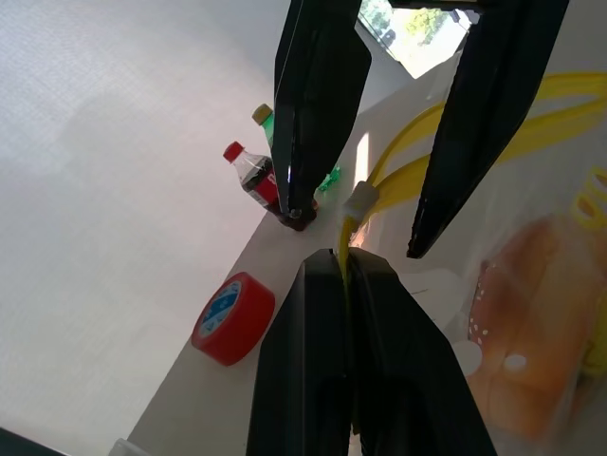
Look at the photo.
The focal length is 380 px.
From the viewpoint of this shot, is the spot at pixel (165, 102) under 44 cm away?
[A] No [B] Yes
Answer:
A
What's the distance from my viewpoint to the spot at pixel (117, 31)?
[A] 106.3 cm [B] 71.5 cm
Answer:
B
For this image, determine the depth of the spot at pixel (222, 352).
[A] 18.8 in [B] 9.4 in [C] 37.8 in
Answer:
A
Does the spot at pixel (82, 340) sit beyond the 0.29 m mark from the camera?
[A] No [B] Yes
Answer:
B
